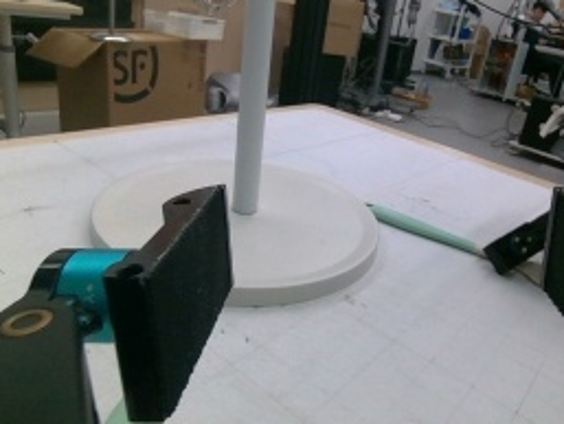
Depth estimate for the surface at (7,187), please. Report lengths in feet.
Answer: 1.3 feet
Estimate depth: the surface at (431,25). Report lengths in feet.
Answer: 15.1 feet
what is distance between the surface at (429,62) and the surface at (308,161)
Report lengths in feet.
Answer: 15.5 feet
